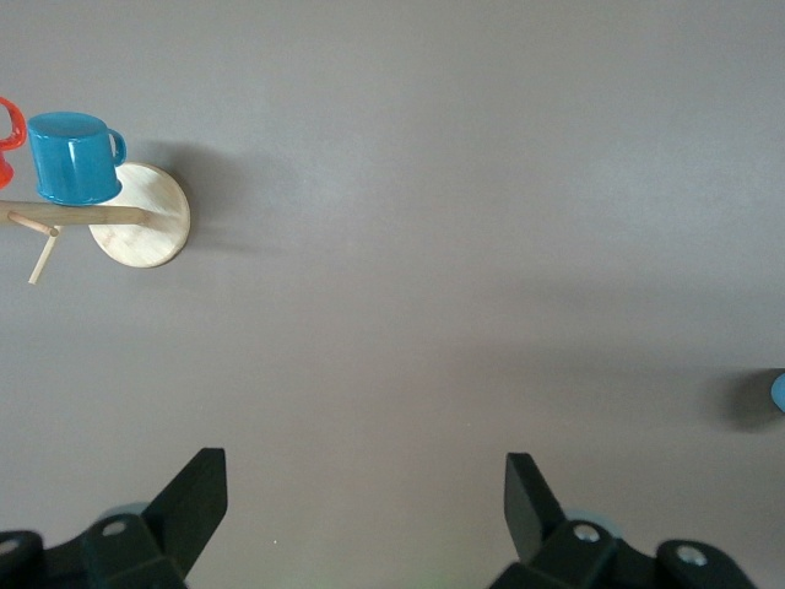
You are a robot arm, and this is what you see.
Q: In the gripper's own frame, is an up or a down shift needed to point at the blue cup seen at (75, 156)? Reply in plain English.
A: To aim directly at the blue cup seen at (75, 156), the end effector must shift, in its own frame, up.
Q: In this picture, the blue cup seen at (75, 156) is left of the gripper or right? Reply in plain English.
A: For alignment with the blue cup seen at (75, 156), the direction of travel is left.
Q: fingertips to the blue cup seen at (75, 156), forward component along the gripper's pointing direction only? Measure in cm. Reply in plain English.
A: Along the tool axis, the blue cup seen at (75, 156) sits beyond the tool tip by 29cm.
